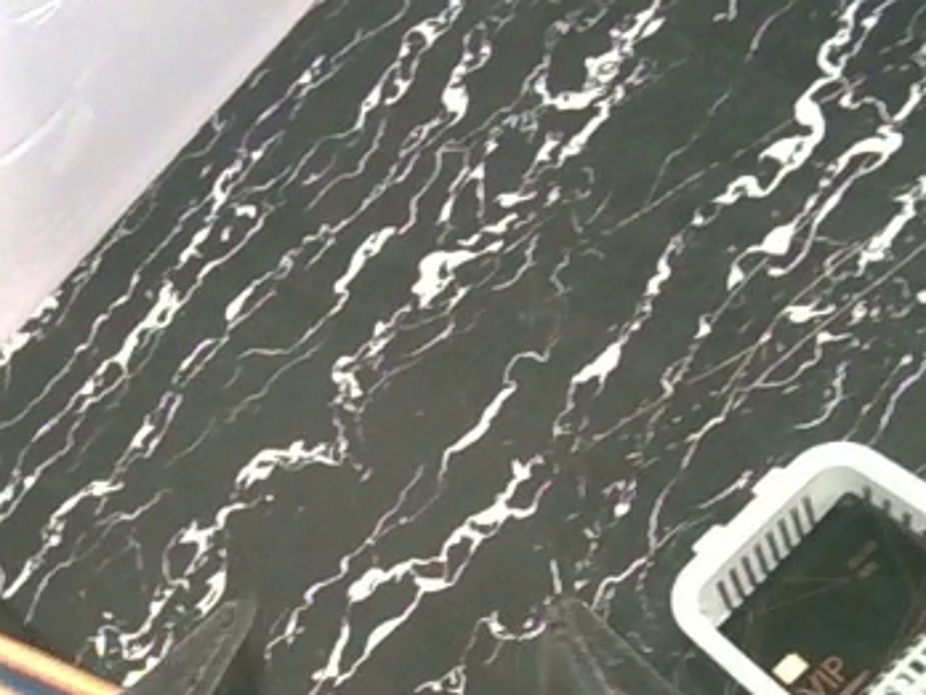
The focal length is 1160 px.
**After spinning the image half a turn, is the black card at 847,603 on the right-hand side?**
No.

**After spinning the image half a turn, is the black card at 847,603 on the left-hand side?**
Yes.

